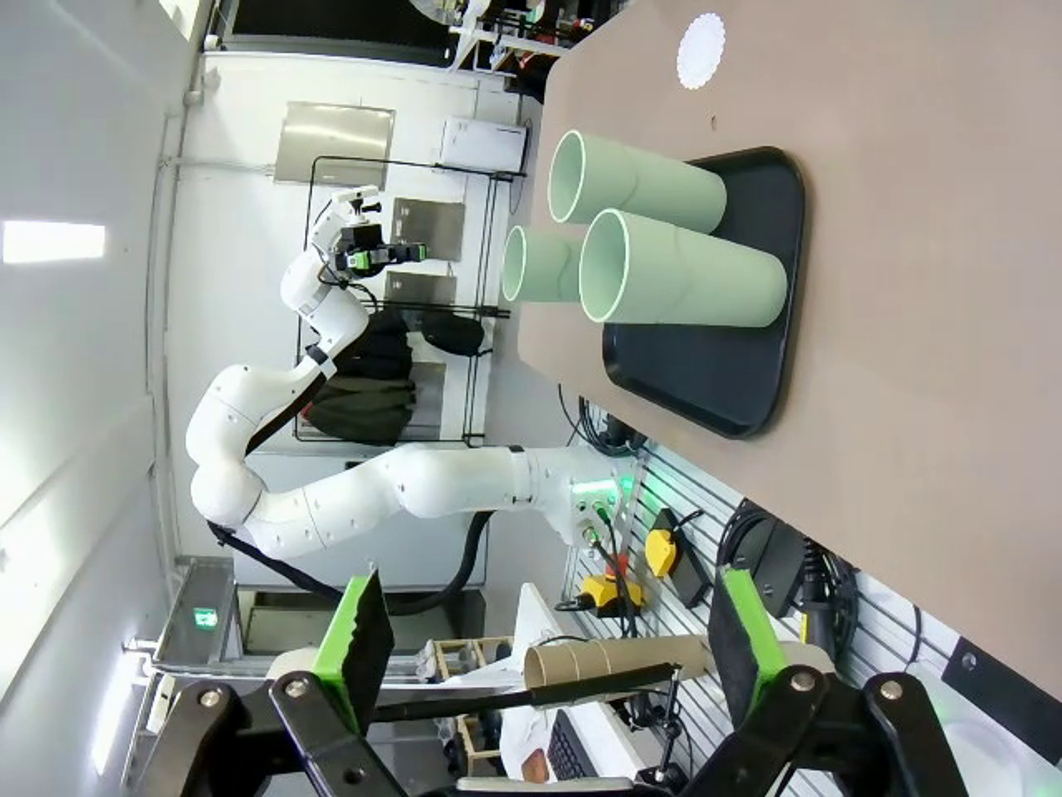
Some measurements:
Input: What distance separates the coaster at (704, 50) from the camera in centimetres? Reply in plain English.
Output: 56.1 cm or so.
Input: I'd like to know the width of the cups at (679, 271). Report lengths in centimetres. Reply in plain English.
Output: Probably around 7.5 cm.
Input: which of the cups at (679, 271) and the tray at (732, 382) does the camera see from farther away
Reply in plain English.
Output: The tray is further away.
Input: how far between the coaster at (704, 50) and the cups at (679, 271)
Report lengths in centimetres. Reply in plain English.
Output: Approximately 33.7 cm.
